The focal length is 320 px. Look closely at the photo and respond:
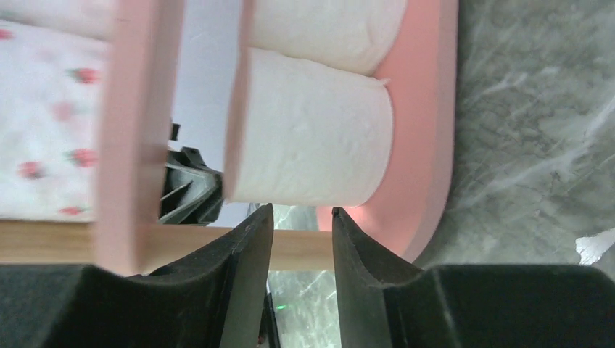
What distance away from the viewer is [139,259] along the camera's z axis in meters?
0.17

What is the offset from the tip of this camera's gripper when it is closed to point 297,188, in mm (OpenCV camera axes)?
(-5, -8, 62)

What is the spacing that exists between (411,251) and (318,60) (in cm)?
14.7

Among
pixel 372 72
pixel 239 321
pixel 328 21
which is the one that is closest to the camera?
pixel 239 321

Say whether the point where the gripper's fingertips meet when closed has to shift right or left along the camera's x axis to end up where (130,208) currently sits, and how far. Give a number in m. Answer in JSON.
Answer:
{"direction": "left", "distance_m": 0.076}

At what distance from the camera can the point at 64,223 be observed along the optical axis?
0.18 metres

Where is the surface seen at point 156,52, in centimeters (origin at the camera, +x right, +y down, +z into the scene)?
(-6.9, -5.3, 13.7)

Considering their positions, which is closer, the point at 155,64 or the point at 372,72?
the point at 155,64

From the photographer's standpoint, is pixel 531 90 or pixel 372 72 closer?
pixel 531 90

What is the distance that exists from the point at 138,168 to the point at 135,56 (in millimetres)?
47

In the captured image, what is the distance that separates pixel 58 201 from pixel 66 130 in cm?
4.0

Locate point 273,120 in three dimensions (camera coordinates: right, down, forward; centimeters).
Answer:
(-2.4, -3.1, 19.0)

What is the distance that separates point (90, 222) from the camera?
0.18 m

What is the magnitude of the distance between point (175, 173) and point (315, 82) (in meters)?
0.20

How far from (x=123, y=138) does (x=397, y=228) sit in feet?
0.53

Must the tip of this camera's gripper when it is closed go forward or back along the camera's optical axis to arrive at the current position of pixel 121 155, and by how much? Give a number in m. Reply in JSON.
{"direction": "back", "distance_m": 0.019}

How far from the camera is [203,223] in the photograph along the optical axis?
0.34 m

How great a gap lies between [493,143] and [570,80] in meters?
0.05

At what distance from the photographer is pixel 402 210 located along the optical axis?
20.2 centimetres

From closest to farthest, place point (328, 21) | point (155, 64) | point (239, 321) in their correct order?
1. point (239, 321)
2. point (155, 64)
3. point (328, 21)

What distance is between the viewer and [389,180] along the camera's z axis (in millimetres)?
219

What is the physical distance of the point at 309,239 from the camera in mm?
237

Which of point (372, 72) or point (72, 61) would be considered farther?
point (372, 72)

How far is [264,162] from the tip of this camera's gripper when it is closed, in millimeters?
56

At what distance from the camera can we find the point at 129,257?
15.3 cm

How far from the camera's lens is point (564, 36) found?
0.486 ft

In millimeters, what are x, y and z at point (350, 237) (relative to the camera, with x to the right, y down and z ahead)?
(12, 21, 101)
